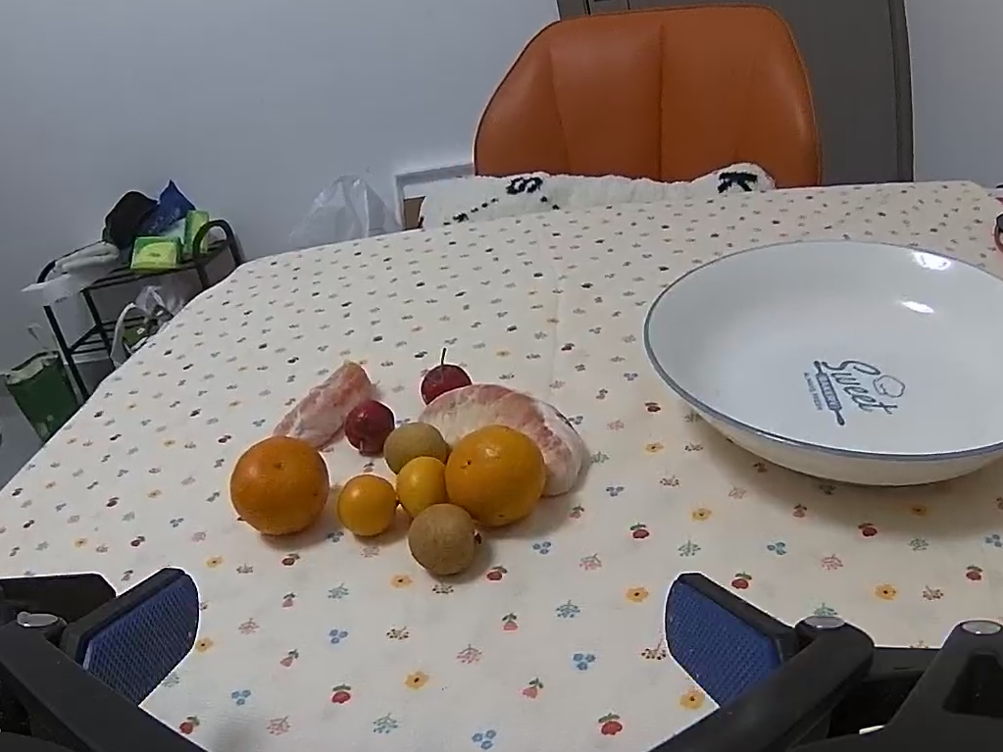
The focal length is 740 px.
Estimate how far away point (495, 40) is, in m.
1.646
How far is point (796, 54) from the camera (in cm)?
69.5
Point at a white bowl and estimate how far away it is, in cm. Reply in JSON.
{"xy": [856, 362], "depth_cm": 31.7}
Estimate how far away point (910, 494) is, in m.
0.242
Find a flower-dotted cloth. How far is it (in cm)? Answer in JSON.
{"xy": [333, 659], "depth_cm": 24.6}
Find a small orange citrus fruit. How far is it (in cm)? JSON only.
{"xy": [278, 486], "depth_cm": 29.8}
